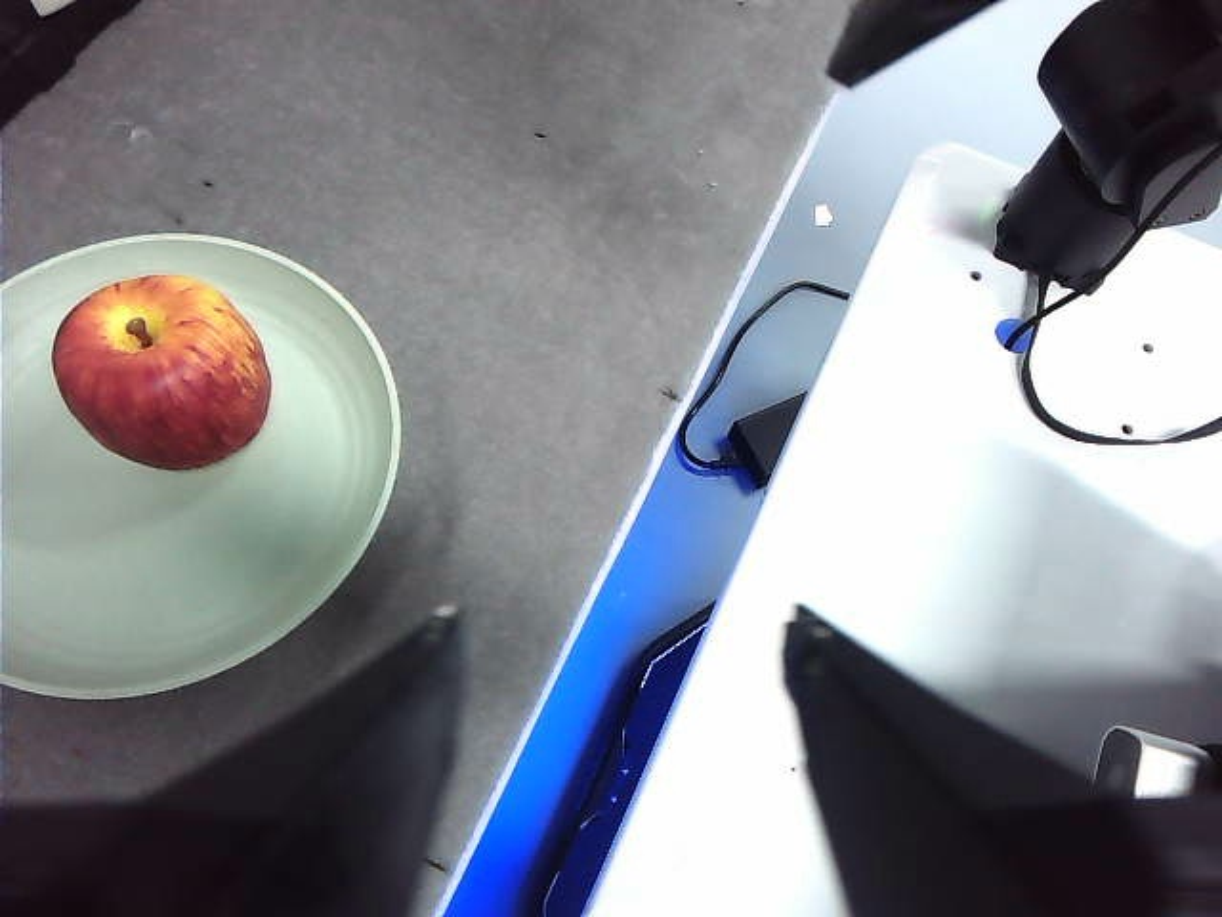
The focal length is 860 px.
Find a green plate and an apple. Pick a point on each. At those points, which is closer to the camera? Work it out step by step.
Green plate: pixel (149, 577), depth ≈ 35.1 cm
Apple: pixel (159, 363), depth ≈ 29.8 cm
Depths: 29.8 < 35.1
Closer: apple
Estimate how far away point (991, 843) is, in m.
0.074
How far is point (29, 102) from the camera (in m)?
0.428
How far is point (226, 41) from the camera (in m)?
0.454
